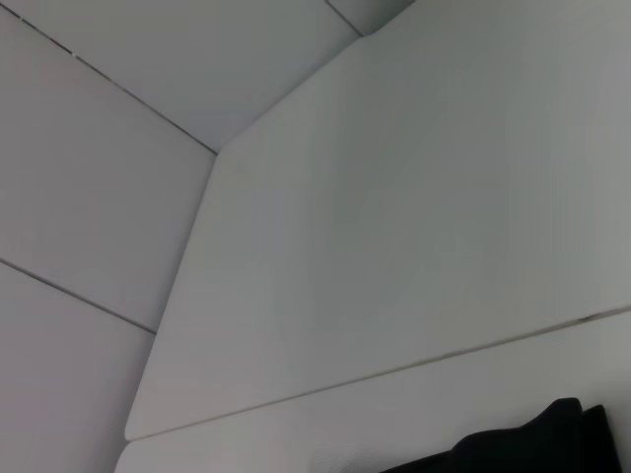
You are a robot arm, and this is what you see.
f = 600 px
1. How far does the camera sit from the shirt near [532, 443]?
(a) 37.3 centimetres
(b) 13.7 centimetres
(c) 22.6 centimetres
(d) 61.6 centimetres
a
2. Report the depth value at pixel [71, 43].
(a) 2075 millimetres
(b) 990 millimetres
b
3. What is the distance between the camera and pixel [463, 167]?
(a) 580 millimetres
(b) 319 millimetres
a
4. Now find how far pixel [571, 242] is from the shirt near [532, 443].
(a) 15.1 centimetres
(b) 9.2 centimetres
a
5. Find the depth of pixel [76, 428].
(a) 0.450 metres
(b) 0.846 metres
b
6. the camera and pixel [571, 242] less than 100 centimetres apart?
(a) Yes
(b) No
a
